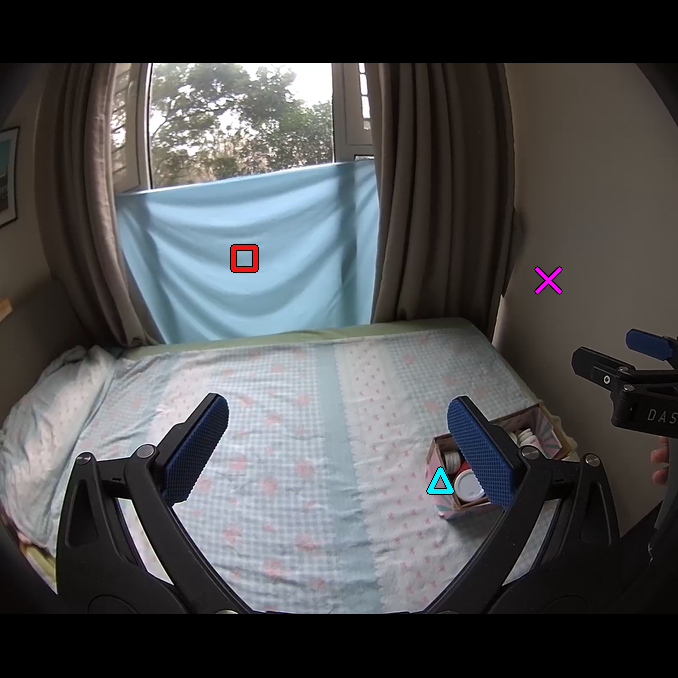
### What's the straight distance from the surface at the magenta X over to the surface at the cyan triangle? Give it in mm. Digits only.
735

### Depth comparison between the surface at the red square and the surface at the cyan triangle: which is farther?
surface at the red square

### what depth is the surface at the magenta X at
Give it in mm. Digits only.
669

